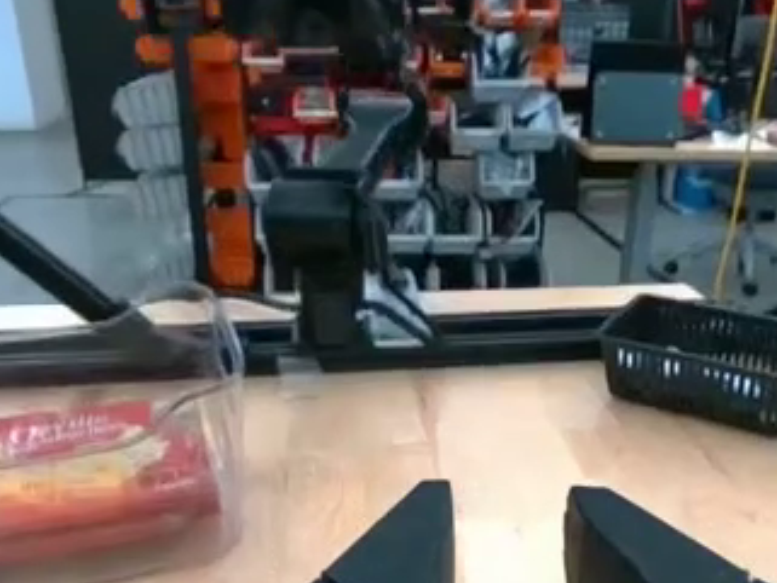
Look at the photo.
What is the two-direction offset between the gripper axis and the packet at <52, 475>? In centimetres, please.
left 19.5 cm and down 12.1 cm
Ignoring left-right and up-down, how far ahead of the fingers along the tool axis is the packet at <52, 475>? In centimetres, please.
approximately 23.9 cm
